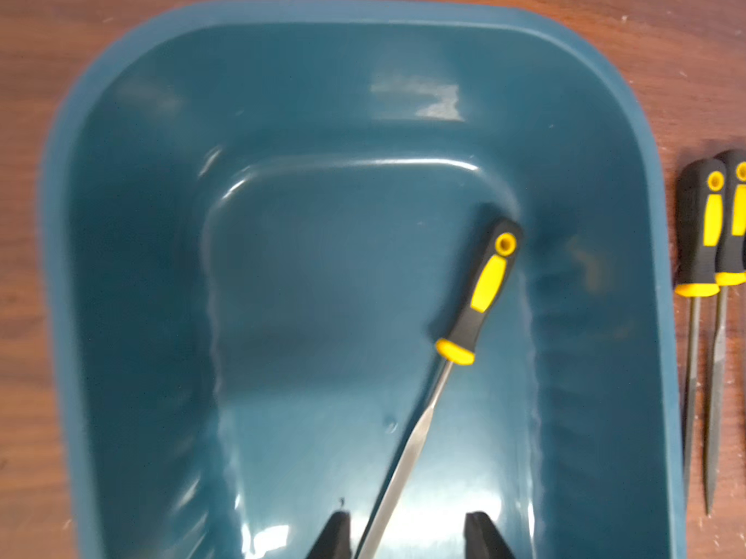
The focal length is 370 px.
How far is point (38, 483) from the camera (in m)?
0.143
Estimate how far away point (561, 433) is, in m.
0.167
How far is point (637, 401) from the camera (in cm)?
12.2
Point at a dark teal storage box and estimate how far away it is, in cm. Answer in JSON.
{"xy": [290, 153], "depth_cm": 14.9}
